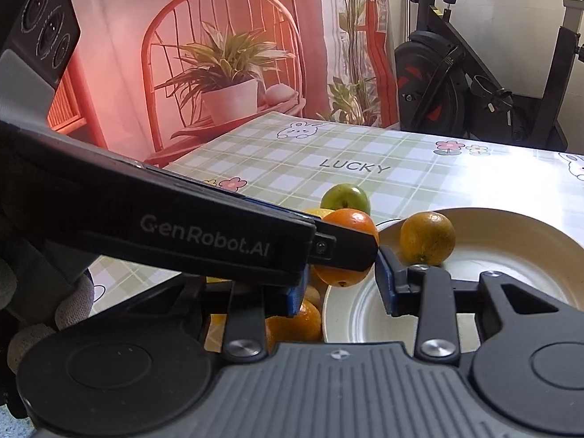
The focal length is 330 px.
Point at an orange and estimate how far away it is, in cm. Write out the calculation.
Location: (427, 236)
Opposite edges: (399, 238), (455, 238)
Size in the image = 455 − 399 = 56 px
Actual size ≈ 4.1 cm
Depth = focal length × actual size / size in the image = 330 × 4.1 / 56 = 24.2 cm
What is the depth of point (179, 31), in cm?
60.6
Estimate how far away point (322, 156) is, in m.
0.444
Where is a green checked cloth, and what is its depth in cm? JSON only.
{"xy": [558, 189], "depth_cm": 30.5}
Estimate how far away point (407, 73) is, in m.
1.257
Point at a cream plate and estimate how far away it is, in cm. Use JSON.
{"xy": [518, 246], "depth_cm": 22.9}
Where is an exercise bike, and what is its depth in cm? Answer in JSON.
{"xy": [449, 91], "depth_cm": 113.2}
